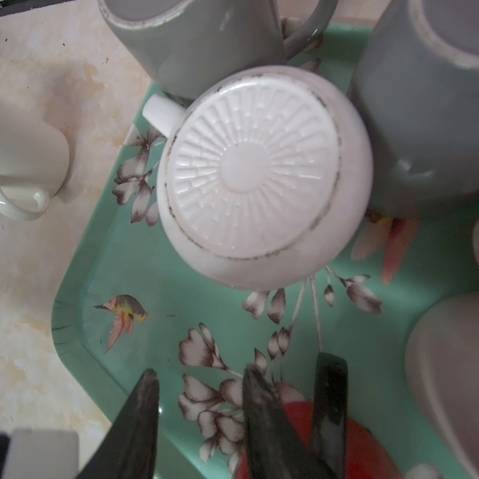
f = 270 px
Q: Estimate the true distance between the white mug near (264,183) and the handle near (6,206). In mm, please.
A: 239 mm.
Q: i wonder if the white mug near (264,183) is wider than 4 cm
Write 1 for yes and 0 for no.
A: 1
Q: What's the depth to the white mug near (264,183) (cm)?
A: 10.5 cm.
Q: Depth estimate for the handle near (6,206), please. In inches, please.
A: 9.4 in.
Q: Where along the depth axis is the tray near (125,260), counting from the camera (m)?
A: 0.241 m.
